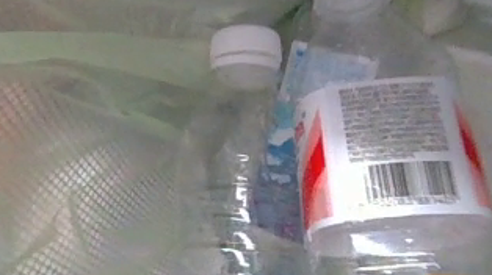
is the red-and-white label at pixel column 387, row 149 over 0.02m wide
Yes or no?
yes
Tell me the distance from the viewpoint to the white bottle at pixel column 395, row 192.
About 19.1cm.
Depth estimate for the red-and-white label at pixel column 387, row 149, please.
Looks like 19.8cm.
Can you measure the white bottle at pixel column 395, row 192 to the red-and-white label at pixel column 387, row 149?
~1.5cm
